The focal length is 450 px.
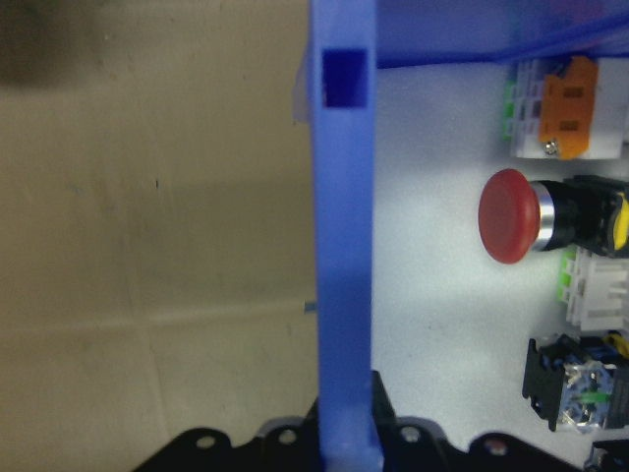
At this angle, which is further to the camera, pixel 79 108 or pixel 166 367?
pixel 166 367

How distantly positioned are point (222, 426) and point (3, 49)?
0.34 meters

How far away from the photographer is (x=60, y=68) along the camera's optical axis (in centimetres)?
31.8

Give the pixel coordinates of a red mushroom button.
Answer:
(512,216)

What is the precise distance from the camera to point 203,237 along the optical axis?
0.36 meters

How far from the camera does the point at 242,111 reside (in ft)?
1.10

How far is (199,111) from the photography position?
13.07 inches

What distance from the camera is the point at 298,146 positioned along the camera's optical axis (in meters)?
0.34

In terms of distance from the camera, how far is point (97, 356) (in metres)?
0.38

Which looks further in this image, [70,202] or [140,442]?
[140,442]

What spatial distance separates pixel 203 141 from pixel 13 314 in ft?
0.69

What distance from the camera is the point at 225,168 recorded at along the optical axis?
0.34 meters

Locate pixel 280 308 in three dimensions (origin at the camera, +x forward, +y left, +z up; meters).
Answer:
(0.379, 0.032, -0.061)

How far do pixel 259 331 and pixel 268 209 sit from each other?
0.11m

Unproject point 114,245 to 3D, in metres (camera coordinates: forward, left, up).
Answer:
(0.354, 0.159, -0.008)

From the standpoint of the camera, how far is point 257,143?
1.119 ft

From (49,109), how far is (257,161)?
0.496ft
